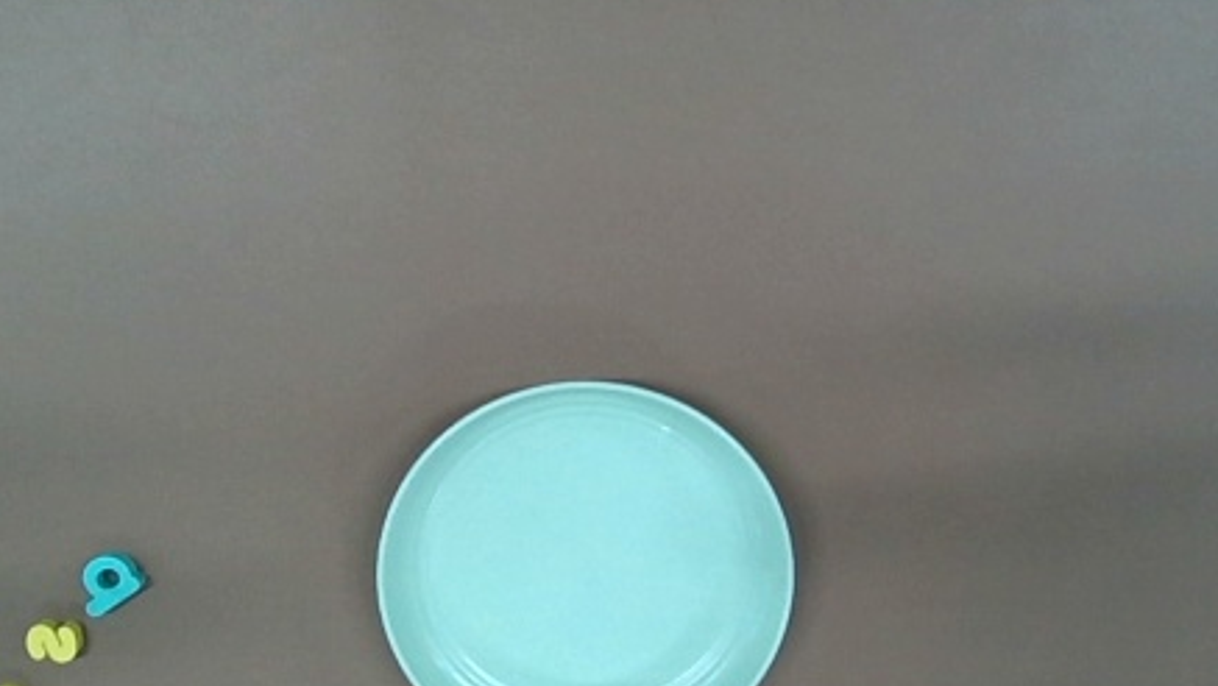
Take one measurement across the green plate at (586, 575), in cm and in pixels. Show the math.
True size ≈ 19.9 cm
Edge pixels: (377, 577), (795, 577)
Size in the image = 795 - 377 = 418 px
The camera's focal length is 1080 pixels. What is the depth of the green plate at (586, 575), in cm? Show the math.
Distance from the camera = focal length * true size / size in the image = 1080 * 19.9 / 418 = 51.4 cm
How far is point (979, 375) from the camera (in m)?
0.52
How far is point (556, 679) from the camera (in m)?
0.55
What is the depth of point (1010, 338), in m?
0.51
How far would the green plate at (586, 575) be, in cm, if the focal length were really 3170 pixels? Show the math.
Distance from the camera = focal length * true size / size in the image = 3170 * 19.9 / 418 = 150.9 cm
